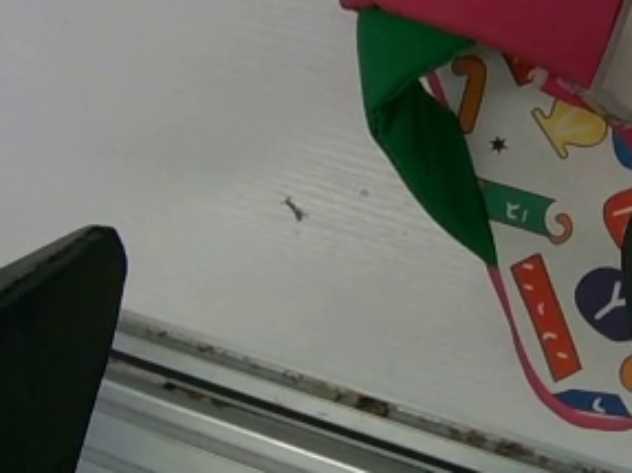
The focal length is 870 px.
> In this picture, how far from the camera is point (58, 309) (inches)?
5.0 inches.
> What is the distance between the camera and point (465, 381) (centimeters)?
36.6 centimeters.
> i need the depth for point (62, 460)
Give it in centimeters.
13.1 centimeters.
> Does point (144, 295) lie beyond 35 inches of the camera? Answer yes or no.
No.
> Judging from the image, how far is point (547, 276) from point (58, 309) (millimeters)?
207 millimeters.
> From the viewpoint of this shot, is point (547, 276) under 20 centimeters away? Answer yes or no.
No.
